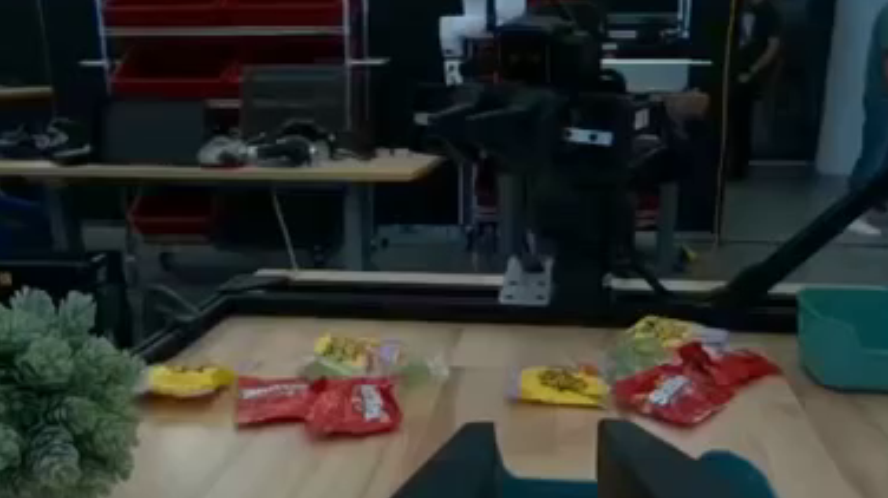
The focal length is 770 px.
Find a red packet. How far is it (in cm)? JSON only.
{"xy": [353, 409], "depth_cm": 56.1}
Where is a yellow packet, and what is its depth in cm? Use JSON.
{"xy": [551, 385], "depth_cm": 60.3}
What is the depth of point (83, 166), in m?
2.683
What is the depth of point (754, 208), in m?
4.086
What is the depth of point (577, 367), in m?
0.654
